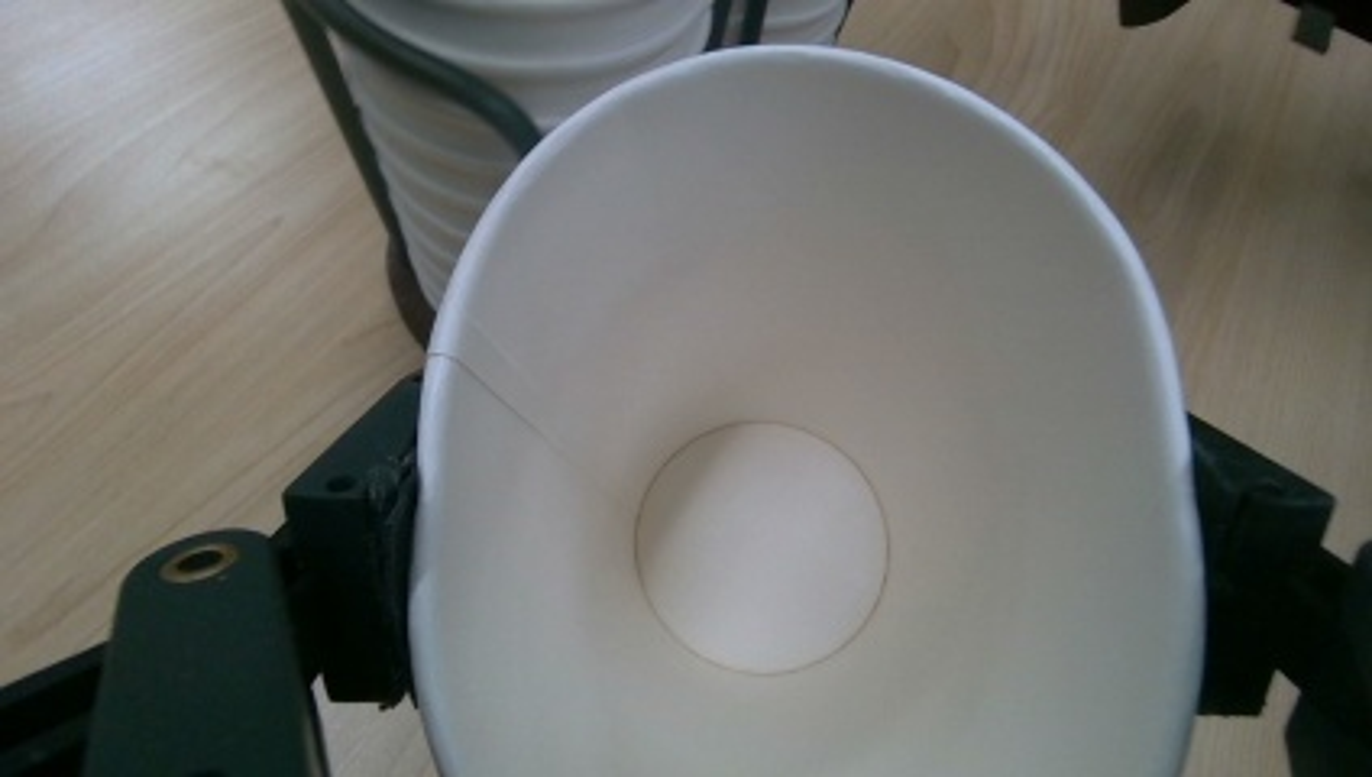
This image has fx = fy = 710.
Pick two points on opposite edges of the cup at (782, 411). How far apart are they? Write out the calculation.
Actual size ≈ 8.0 cm
Opposite edges: (422, 411), (1182, 411)
Apparent size = 1182 - 422 = 760 px
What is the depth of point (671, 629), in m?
0.141
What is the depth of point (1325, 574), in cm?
6.3
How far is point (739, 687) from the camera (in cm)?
12.6
